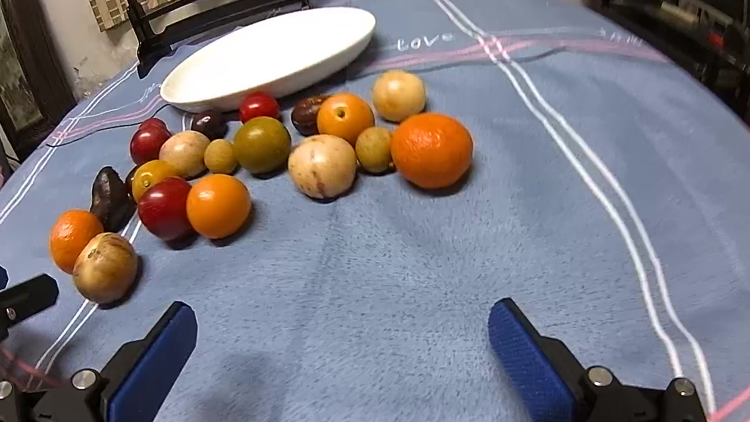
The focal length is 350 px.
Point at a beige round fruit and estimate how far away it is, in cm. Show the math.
Position in the image: (321, 163)
Endpoints: (288, 166), (355, 166)
Apparent span = 355 - 288 = 67 px
Physical span ~ 3.8 cm
Distance = focal length * physical span / apparent span = 350 * 3.8 / 67 = 19.9 cm
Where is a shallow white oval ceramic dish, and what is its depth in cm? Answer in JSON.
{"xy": [280, 55], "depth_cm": 40.0}
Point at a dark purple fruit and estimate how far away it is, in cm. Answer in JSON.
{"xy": [210, 122], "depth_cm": 27.9}
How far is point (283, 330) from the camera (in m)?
0.139
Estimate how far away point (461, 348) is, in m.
0.117
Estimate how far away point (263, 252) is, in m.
0.178
